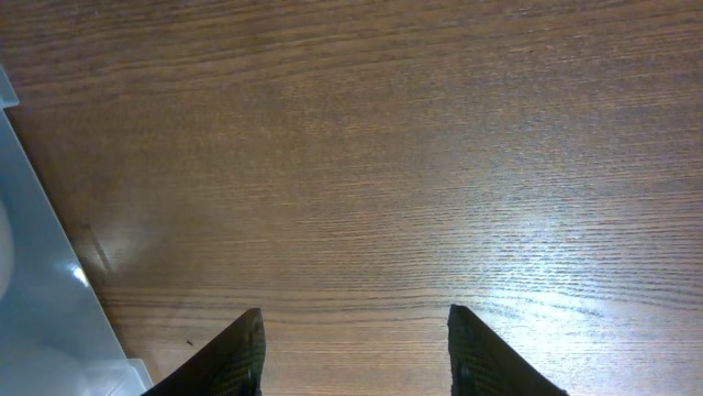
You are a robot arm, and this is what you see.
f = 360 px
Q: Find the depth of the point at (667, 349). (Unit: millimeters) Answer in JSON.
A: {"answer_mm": 232}
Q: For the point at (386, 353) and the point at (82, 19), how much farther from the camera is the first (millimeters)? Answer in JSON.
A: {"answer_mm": 62}
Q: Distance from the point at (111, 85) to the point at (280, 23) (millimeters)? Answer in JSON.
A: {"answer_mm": 109}
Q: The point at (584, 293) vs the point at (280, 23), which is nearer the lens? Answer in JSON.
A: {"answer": "point at (280, 23)"}
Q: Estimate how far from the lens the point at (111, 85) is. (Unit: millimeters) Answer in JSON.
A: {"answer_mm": 208}
